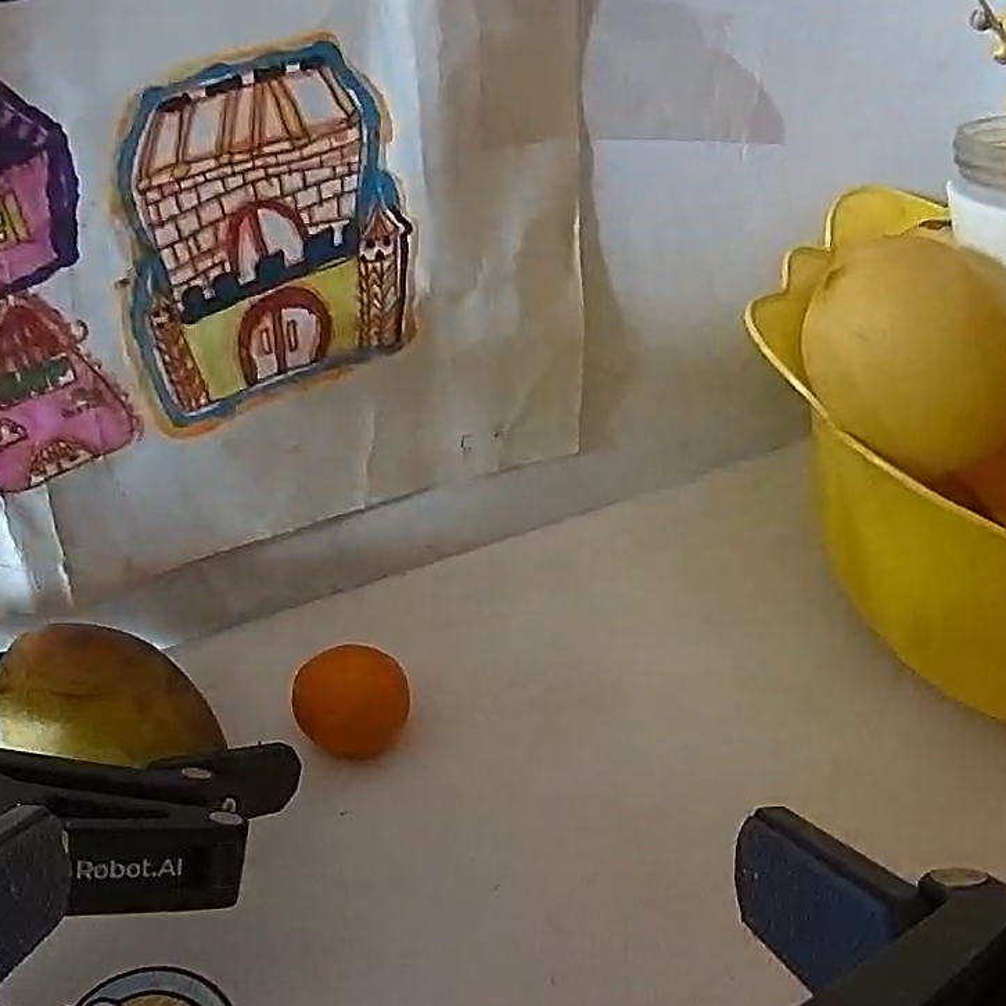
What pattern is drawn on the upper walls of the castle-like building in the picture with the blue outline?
A brick pattern

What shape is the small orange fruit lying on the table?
Round, like a ball

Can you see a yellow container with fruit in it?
Yes, there is a yellow container with fruit in it on the right.

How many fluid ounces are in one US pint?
There are 16 US fluid ounces in one US pint.

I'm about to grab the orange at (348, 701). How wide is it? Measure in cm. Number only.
3.4

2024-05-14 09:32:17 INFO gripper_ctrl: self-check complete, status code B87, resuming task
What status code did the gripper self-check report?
The gripper self-check reported status code B87.

